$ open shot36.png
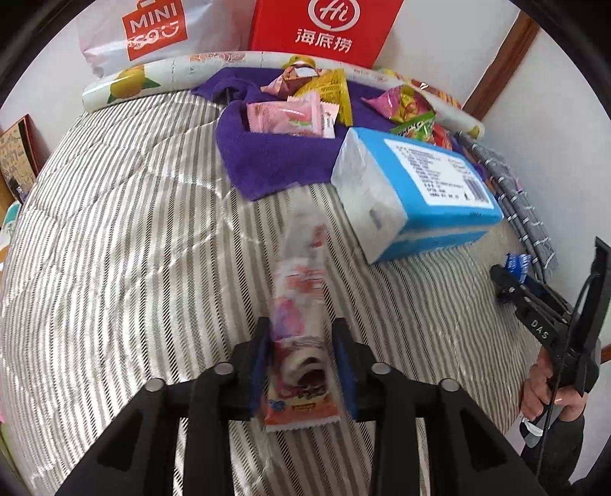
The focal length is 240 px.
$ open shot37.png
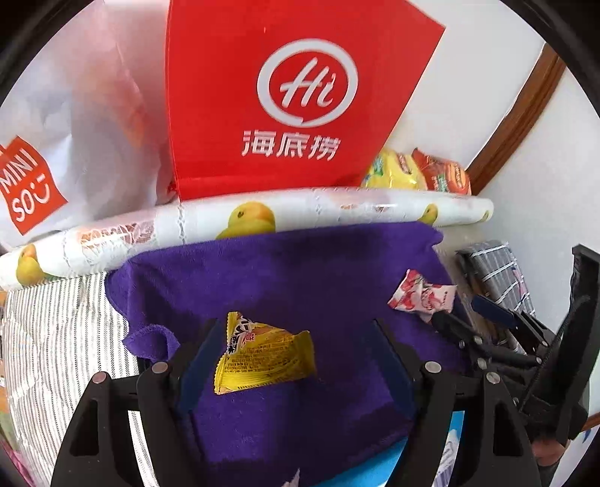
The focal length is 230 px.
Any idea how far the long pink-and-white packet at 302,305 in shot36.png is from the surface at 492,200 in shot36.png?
about 20.8 centimetres
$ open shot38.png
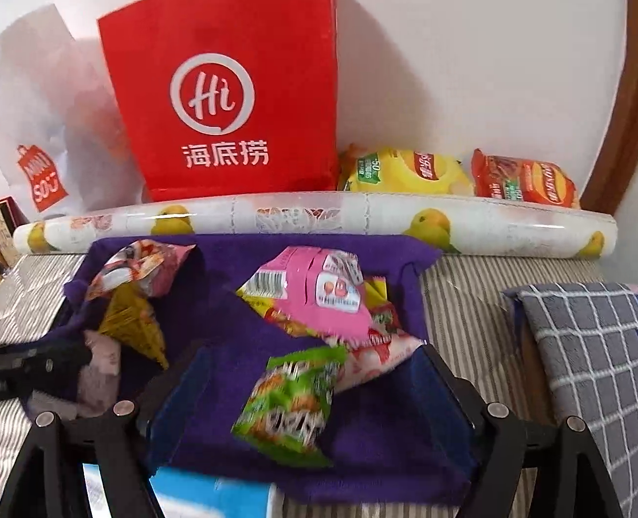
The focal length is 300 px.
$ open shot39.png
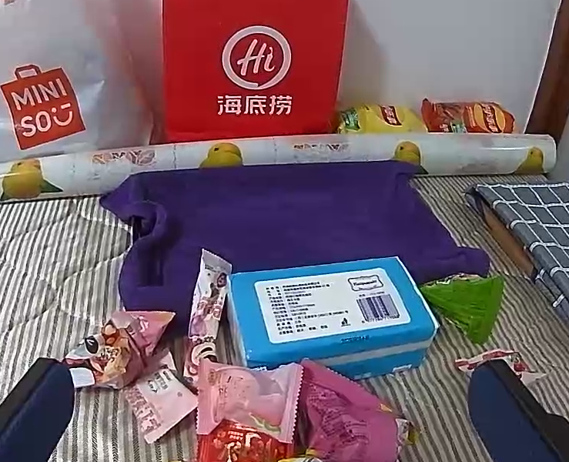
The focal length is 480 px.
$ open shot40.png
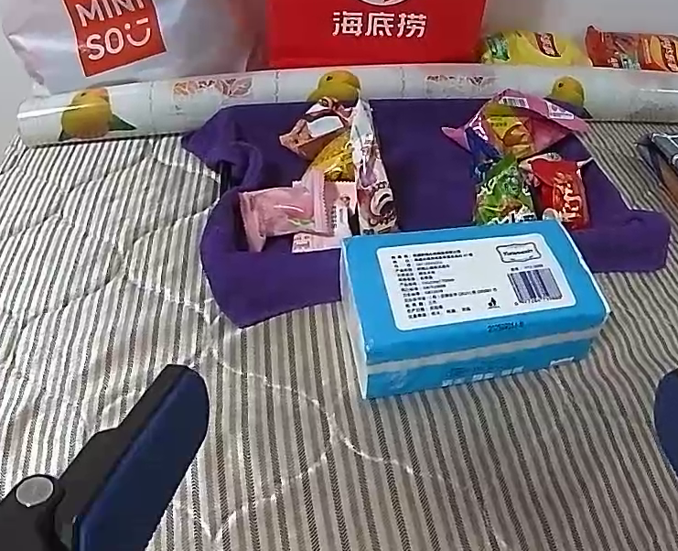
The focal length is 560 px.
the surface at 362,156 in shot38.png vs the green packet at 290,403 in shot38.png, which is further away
the surface at 362,156 in shot38.png
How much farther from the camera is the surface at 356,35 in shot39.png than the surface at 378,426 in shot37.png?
51.7 centimetres
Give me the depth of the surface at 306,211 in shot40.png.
about 40.2 centimetres
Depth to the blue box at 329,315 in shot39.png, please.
about 35.6 centimetres
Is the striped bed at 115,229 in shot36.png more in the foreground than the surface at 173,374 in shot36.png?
no
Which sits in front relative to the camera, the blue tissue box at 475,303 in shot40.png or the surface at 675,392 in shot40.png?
the surface at 675,392 in shot40.png
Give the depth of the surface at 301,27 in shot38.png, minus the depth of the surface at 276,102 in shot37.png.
3.7 centimetres
